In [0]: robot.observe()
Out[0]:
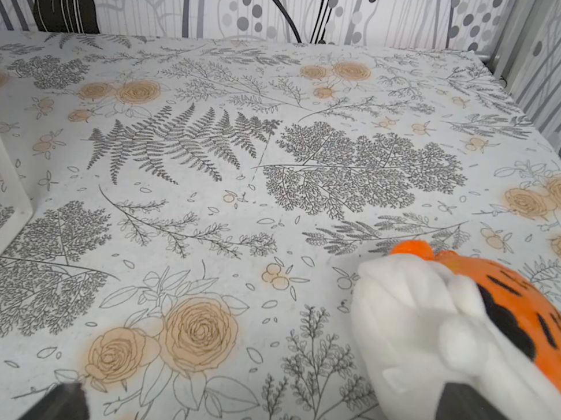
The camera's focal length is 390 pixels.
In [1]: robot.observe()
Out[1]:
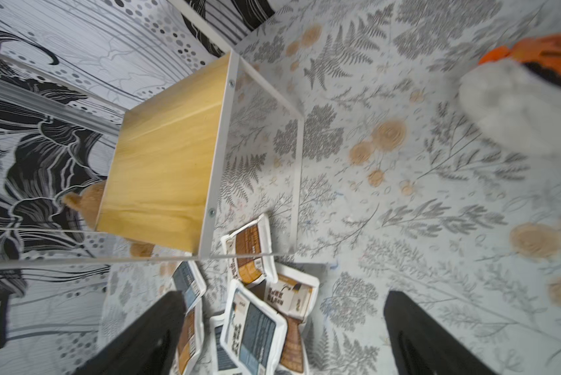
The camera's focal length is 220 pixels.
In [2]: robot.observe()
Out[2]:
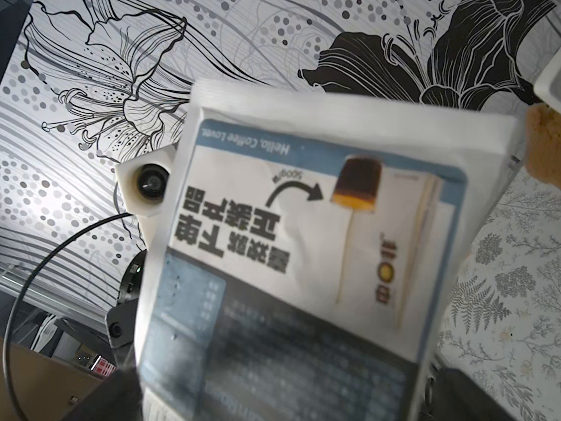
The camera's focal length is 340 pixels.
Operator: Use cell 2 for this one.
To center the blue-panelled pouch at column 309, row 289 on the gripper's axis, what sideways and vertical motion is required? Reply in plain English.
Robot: To center the blue-panelled pouch at column 309, row 289 on the tool axis, the gripper moves 0.5 centimeters to the right and 3.1 centimeters up.
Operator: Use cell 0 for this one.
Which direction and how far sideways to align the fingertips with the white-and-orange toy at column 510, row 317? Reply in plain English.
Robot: With respect to the gripper tips, the lateral displacement of the white-and-orange toy at column 510, row 317 is 9.0 centimeters to the right.
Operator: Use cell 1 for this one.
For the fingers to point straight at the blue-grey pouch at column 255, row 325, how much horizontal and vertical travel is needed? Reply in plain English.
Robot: Pointing the fingers straight at the blue-grey pouch at column 255, row 325 calls for a shift of 4.1 centimeters to the left and 21.4 centimeters down.
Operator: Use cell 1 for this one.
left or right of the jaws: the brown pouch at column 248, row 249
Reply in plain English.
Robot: The brown pouch at column 248, row 249 is positioned to the gripper's left.
